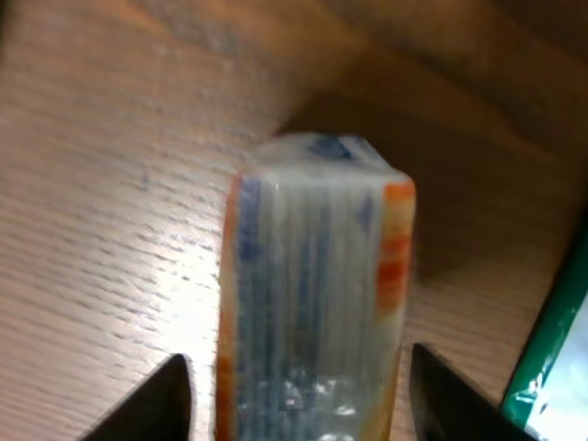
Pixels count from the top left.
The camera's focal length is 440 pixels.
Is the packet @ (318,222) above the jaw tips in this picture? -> Yes.
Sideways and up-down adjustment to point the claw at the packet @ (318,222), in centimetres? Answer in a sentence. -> Adjust 0.4 centimetres to the right and 4.6 centimetres up.
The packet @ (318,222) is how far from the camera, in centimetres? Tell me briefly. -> Somewhere near 6.1 centimetres.
